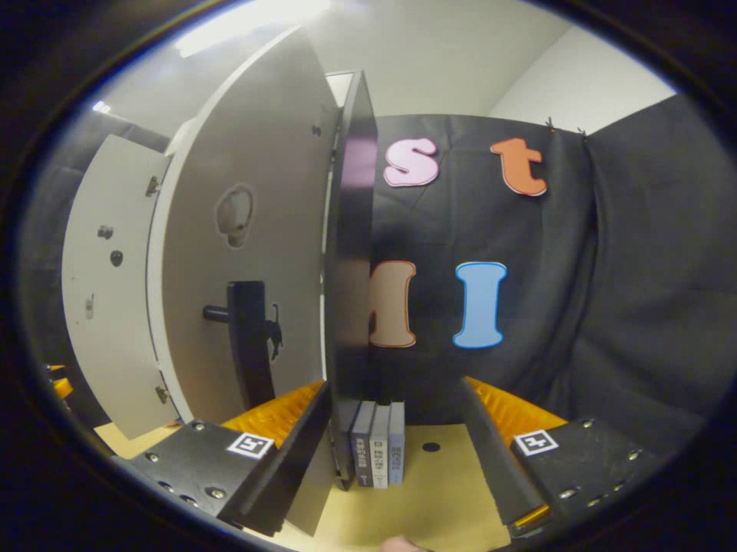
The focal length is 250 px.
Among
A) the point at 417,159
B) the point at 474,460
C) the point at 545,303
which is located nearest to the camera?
the point at 474,460

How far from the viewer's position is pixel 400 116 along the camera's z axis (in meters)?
0.770

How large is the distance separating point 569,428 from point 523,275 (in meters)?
0.731

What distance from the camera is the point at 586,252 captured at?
1.972 feet

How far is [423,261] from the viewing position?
0.740 m

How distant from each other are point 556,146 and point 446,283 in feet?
2.549

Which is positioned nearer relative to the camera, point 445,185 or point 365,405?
point 365,405

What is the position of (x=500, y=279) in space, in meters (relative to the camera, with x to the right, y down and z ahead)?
(0.404, 0.010, 0.676)

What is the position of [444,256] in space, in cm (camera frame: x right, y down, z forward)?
(23.2, -6.9, 72.3)

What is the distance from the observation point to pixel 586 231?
0.590 meters

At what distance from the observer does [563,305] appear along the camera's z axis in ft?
2.047

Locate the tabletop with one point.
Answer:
[431,483]

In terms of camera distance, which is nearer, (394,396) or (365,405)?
(365,405)

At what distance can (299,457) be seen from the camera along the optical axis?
78 millimetres

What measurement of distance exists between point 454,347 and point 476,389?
65.8 cm

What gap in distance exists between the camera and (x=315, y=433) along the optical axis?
104 millimetres

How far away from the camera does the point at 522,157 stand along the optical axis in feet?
2.137

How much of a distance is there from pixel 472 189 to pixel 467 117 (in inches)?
15.25
